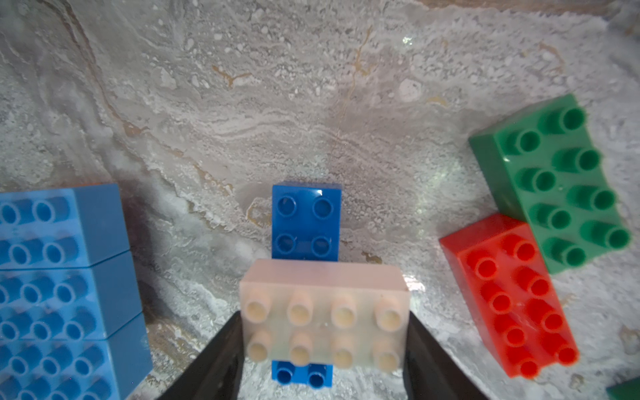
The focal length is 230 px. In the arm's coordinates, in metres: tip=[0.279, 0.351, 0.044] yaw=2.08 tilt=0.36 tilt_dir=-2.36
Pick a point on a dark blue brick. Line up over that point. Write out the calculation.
Dark blue brick: pixel (305, 222)
Where the gripper would land: (321, 324)
Gap right in the image ≈ -0.009 m
Gap up in the image ≈ 0.038 m
Image right, in the arm's axes = (cos(yaw), sin(yaw)) = (cos(2.08), sin(2.08)) = (-0.487, 0.873)
Image up, in the arm's axes = (-sin(yaw), cos(yaw)) = (-0.873, -0.487)
Move = gap right × image right + gap up × image up = -0.009 × (-0.487, 0.873) + 0.038 × (-0.873, -0.487) = (-0.029, -0.026) m
Target = tip + move = (0.279, 0.351) + (-0.029, -0.026) = (0.250, 0.325) m
Length of the move = √((-0.029)² + (-0.026)²) = 0.039 m
Lined up to begin with (within 0.02 m)? 0.039 ≥ 0.02, so no
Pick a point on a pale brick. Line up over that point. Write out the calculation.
Pale brick: pixel (324, 305)
Where the gripper would land: (321, 324)
Gap right in the image ≈ 0.002 m
Gap up in the image ≈ 0.014 m
Image right, in the arm's axes = (cos(yaw), sin(yaw)) = (cos(2.08), sin(2.08)) = (-0.487, 0.873)
Image up, in the arm's axes = (-sin(yaw), cos(yaw)) = (-0.873, -0.487)
Move = gap right × image right + gap up × image up = 0.002 × (-0.487, 0.873) + 0.014 × (-0.873, -0.487) = (-0.013, -0.005) m
Target = tip + move = (0.279, 0.351) + (-0.013, -0.005) = (0.266, 0.346) m
Length of the move = √((-0.013)² + (-0.005)²) = 0.014 m
Lined up to begin with (within 0.02 m)? 0.014 < 0.02, so yes
